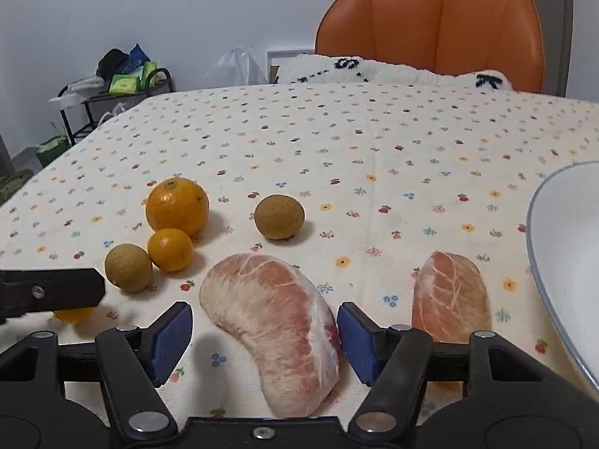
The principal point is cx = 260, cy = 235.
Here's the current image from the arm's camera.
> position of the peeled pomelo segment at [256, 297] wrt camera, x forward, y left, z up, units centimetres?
(16.5, 0.3, -3.4)
